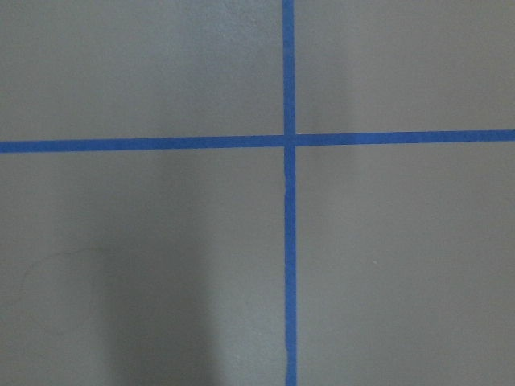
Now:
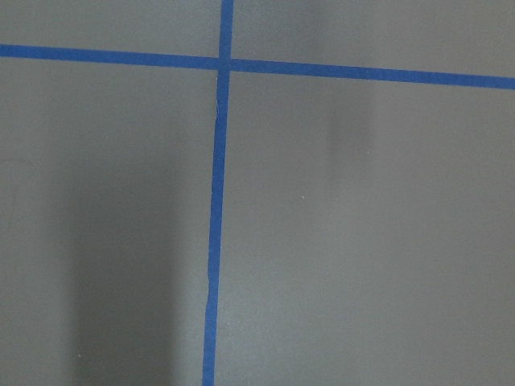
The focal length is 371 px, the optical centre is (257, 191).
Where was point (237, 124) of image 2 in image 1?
[306, 196]
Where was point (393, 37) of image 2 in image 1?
[449, 101]
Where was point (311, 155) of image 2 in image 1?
[379, 220]
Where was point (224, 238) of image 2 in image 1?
[301, 308]
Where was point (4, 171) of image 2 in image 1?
[87, 260]
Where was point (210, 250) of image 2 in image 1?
[289, 321]
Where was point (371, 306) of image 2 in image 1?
[450, 364]
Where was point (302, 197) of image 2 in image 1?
[375, 261]
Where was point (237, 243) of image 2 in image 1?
[315, 311]
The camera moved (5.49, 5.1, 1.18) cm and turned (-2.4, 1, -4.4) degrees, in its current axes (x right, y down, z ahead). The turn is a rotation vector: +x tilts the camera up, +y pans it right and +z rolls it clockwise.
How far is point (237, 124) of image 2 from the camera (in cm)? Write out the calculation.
Same point in image 1: (306, 196)
Lens distortion: small
With the camera's turn undone = (306, 196) rotated by (2.4, -1, 4.4) degrees = (300, 184)
Shift in x = 300 - 237 = 63 px
Pixels from centre = 300 - 257 = 43 px
Depth = (focal length · move right - pixels from centre · move ahead) / shift = (371 · 5.49 - 43 · 1.18) / 63 = (2036.79 - 50.74) / 63 = 1986.05 / 63 = 31.5 cm
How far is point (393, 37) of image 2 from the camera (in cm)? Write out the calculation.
Same point in image 1: (449, 101)
Lens distortion: small
With the camera's turn undone = (449, 101) rotated by (2.4, -1, 4.4) degrees = (450, 100)
Shift in y = 100 - 37 = 63 px
Pixels from centre = 100 - 191 = -91 px
Depth = (focal length · move down - pixels from centre · move ahead) / shift = (371 · 5.1 - (-91) · 1.18) / 63 = (1892.1 - (-107.38)) / 63 = 1999.48 / 63 = 31.7 cm
